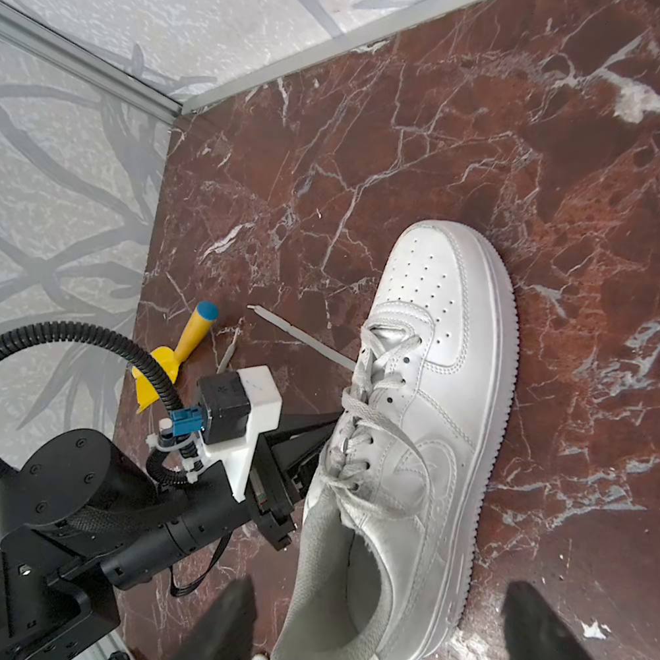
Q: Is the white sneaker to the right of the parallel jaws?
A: yes
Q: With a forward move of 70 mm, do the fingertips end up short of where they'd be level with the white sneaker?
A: yes
